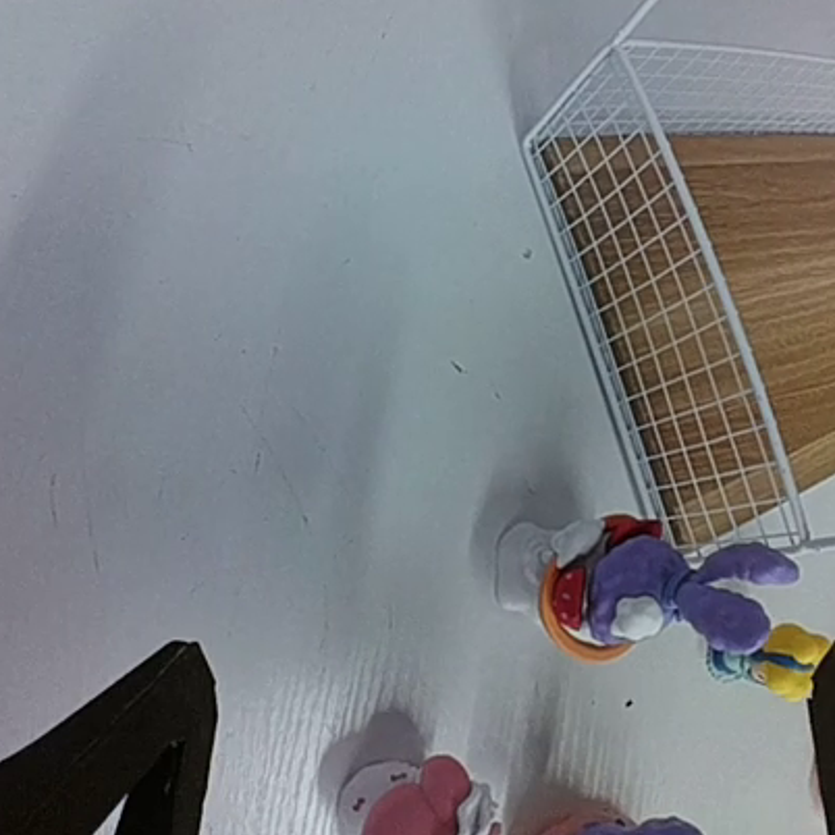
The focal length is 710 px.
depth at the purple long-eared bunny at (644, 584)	19.9 cm.
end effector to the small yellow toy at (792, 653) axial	10.7 cm.
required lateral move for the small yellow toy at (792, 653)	Right.
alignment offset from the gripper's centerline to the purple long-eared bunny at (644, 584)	3.8 cm right / 6.6 cm down.
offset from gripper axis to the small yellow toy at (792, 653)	11.0 cm right / 13.5 cm down.
